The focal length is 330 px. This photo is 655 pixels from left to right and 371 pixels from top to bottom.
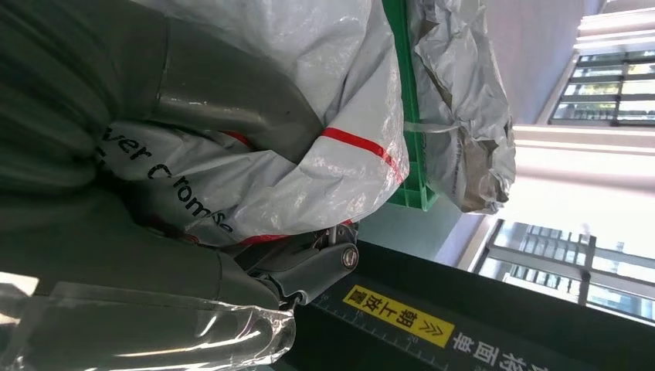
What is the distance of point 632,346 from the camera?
20.5cm

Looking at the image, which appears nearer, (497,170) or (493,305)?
(493,305)

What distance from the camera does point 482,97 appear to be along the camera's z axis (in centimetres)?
35.8

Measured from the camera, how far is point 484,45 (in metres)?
0.371

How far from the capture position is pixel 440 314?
0.838ft

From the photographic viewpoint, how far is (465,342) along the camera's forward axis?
0.761 feet

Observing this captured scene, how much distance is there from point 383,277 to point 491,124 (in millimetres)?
204

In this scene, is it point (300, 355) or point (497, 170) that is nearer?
point (300, 355)

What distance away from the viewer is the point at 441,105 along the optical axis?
0.371m

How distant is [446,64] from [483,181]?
13.5 centimetres

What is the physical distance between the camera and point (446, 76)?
351 millimetres

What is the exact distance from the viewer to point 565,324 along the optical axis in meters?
0.227

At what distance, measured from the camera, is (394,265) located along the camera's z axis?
311mm

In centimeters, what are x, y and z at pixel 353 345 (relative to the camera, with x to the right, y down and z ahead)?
(2.1, 11.8, 25.2)

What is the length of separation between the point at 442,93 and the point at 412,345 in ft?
0.842

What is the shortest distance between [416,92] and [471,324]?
0.282 metres

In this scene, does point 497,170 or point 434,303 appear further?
point 497,170

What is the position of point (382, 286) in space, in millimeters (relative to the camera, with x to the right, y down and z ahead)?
(50, 85, 293)

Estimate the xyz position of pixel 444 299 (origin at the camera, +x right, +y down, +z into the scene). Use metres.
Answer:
(0.095, 0.088, 0.265)

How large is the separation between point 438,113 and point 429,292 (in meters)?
0.209

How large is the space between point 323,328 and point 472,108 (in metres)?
0.272
